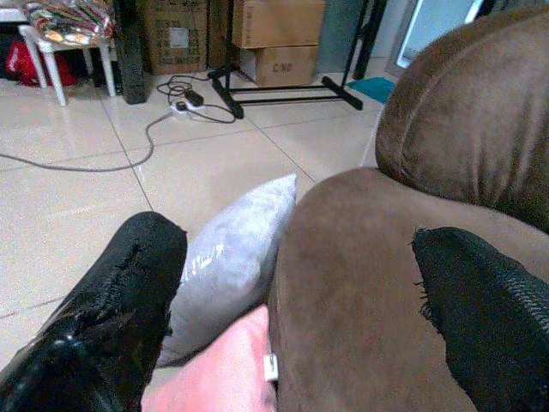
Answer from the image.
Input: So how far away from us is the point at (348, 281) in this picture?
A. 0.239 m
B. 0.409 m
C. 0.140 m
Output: B
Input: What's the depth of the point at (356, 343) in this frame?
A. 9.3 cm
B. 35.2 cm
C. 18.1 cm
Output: B
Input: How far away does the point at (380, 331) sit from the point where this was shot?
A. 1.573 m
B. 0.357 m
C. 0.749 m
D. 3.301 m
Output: B
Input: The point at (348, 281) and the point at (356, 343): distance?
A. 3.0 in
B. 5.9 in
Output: A
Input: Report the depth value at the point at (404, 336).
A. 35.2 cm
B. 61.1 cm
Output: A
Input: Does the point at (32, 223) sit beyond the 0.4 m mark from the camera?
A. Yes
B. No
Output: A
